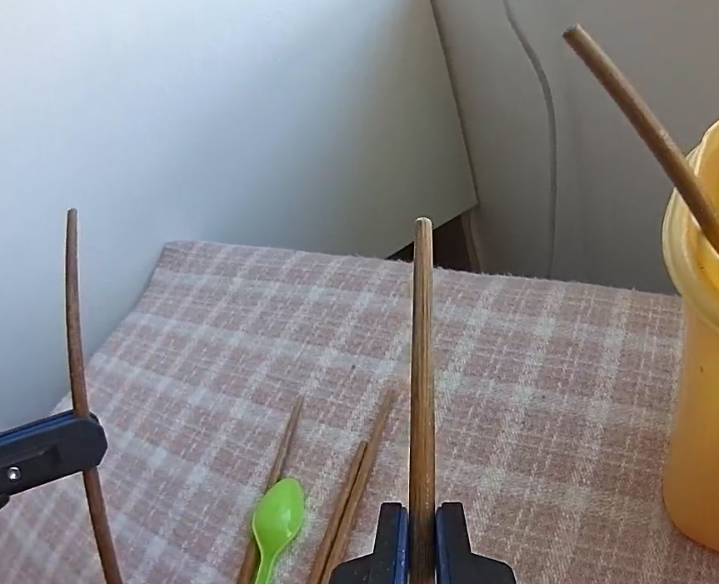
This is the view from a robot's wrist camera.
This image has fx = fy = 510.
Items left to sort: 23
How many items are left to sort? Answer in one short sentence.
There are 23 items left to sort.
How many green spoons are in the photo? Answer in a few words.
One green spoon.
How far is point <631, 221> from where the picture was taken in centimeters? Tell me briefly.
37.6 cm from the camera.
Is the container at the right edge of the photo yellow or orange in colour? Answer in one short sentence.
Yes, the container on the right is a yellow-orange colour.
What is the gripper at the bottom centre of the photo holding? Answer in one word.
Chopstick
